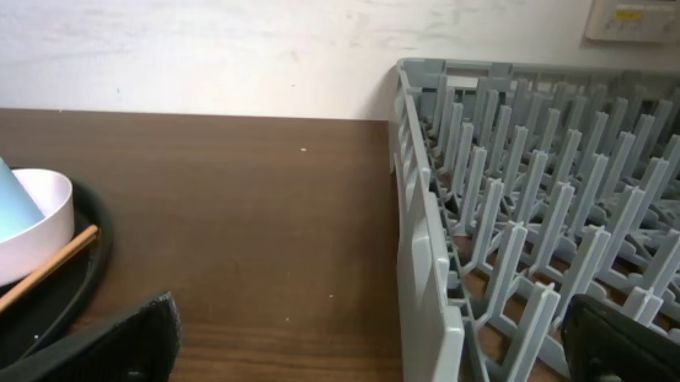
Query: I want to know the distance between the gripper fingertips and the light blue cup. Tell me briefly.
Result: approx 346 millimeters
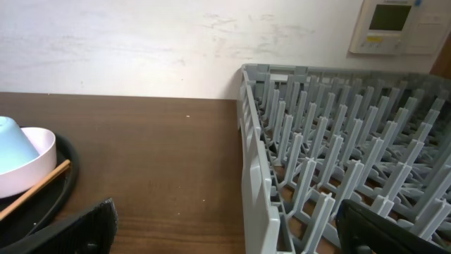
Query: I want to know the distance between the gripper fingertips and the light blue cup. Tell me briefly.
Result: approx 346 millimeters
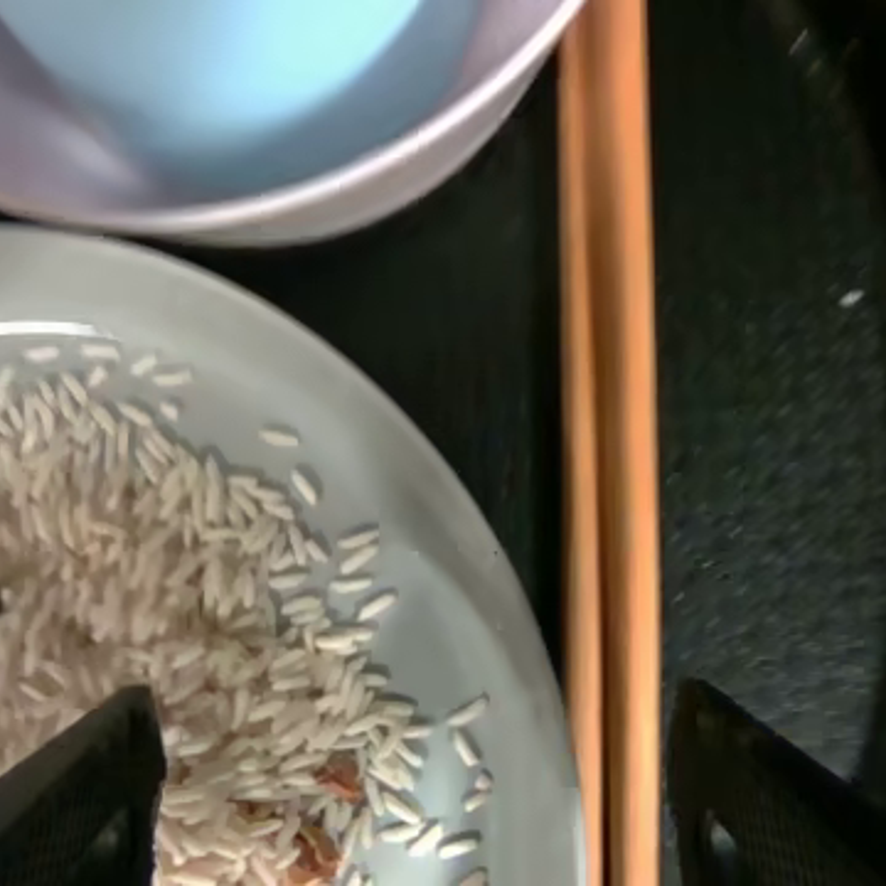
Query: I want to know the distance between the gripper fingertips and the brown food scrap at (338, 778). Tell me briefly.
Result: approx 41 millimeters
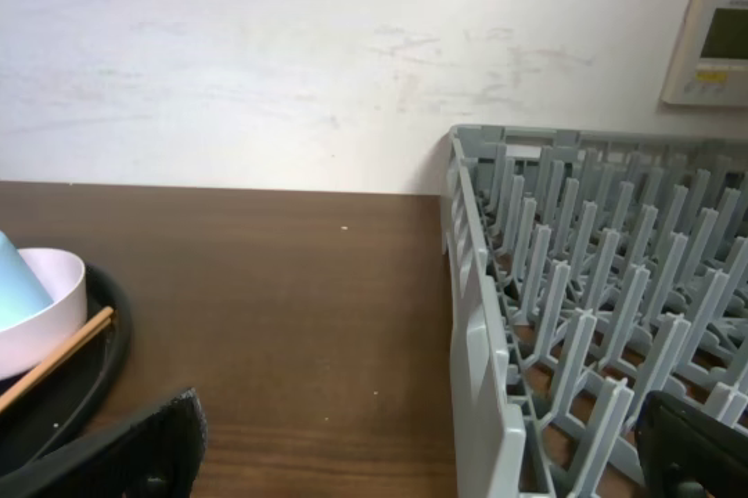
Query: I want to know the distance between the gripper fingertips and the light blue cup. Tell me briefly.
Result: approx 346 millimeters
